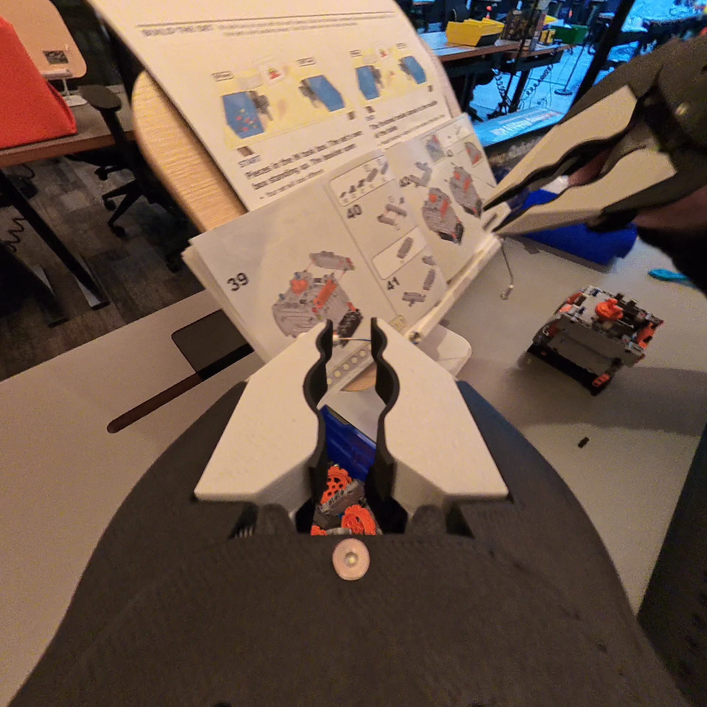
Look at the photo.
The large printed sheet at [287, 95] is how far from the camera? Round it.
Approximately 0.20 m.
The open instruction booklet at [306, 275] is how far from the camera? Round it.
Approximately 0.20 m.
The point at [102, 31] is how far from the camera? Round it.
Approximately 1.67 m.
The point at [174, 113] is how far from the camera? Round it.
Approximately 0.16 m.
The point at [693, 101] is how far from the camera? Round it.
Approximately 0.18 m.
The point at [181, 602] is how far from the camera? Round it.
Approximately 0.04 m.
